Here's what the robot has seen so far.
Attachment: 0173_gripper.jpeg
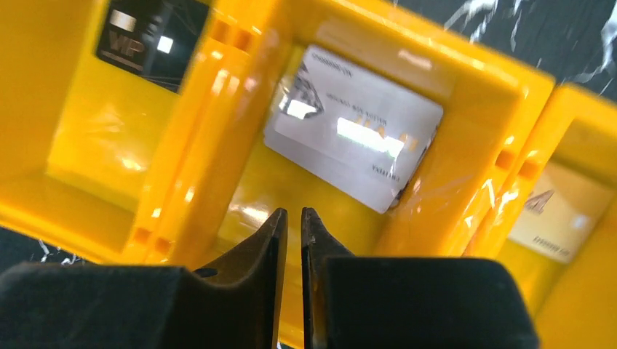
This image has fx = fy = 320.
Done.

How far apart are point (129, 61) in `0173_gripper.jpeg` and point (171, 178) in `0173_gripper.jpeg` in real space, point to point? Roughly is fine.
Looks like 11 centimeters.
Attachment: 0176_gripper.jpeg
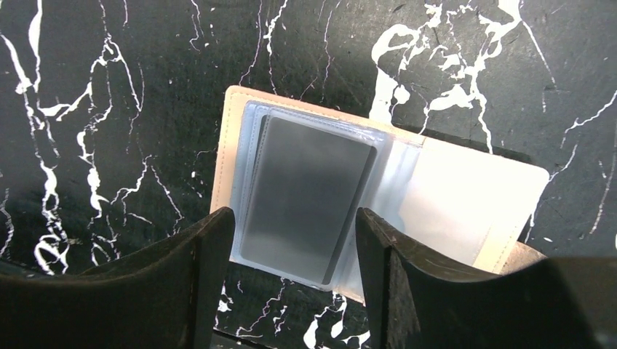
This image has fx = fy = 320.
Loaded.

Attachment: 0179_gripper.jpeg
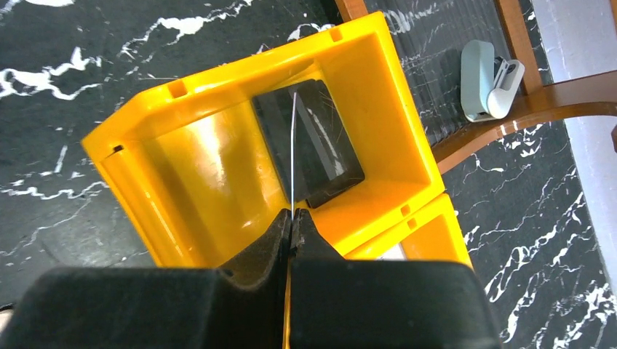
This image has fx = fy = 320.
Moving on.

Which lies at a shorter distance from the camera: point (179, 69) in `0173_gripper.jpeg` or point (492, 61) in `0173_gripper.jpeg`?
Point (492, 61) in `0173_gripper.jpeg`, by the look of it.
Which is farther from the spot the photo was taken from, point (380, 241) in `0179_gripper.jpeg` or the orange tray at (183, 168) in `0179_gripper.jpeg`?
The more distant is the orange tray at (183, 168) in `0179_gripper.jpeg`.
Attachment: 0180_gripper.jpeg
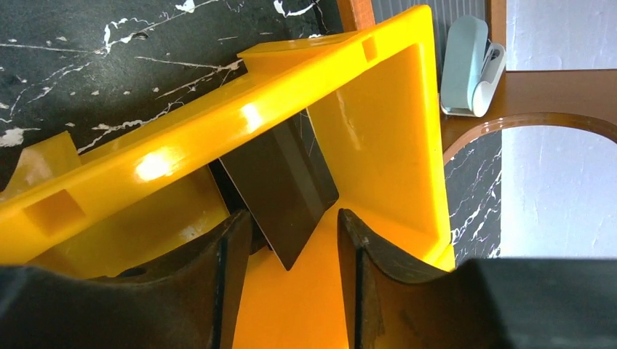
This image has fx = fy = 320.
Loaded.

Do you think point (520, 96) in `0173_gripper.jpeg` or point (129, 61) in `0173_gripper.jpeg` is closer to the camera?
Point (520, 96) in `0173_gripper.jpeg`, I think.
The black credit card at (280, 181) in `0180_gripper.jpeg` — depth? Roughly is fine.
16 centimeters or so.
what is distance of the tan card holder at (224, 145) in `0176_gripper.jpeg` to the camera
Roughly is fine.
I'd estimate 17 centimeters.
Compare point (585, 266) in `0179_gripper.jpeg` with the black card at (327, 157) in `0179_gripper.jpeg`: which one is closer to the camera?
Looks like the black card at (327, 157) in `0179_gripper.jpeg`.
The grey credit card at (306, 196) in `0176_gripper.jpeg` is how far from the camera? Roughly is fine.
Approximately 17 centimeters.
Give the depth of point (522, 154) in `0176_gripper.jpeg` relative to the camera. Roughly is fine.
Its depth is about 15 centimeters.
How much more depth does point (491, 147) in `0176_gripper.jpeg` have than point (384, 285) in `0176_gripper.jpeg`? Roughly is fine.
6 centimeters, approximately.
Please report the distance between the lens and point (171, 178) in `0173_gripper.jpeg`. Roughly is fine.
That's 13 centimeters.
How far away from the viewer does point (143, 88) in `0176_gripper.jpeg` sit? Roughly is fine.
About 17 centimeters.
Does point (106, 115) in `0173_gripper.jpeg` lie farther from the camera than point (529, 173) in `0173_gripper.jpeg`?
Yes
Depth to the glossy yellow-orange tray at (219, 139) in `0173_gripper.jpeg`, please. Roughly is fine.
13 centimeters or so.
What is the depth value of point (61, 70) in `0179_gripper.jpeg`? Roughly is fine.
Maybe 19 centimeters.
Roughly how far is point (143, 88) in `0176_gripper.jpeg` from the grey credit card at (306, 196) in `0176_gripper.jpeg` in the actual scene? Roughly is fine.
About 11 centimeters.
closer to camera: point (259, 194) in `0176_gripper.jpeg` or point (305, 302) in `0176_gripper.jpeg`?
Looks like point (259, 194) in `0176_gripper.jpeg`.
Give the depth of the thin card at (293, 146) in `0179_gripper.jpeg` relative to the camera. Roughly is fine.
It's 24 centimeters away.
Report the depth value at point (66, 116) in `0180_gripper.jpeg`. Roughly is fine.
12 centimeters from the camera.
